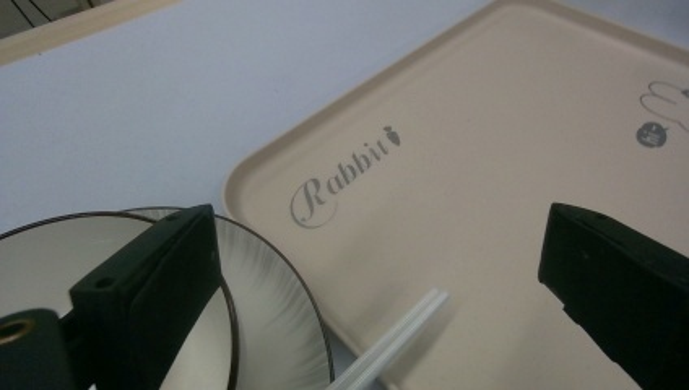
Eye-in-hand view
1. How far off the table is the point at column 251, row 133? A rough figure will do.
0 inches.
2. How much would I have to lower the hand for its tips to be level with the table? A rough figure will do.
3 inches.
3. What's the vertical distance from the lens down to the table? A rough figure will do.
7 inches.
